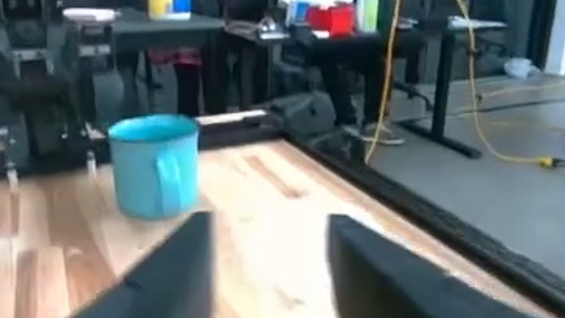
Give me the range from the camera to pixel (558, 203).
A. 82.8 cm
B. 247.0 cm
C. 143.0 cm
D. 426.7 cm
B.
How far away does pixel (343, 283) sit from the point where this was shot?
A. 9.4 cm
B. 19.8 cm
A.
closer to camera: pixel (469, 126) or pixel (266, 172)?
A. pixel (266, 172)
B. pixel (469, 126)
A.
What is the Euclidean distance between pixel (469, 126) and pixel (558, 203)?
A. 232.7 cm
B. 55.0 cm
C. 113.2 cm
C.
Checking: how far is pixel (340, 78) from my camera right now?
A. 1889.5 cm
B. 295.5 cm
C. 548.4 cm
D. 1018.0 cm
B.
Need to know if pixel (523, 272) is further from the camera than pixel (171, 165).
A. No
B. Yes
A.
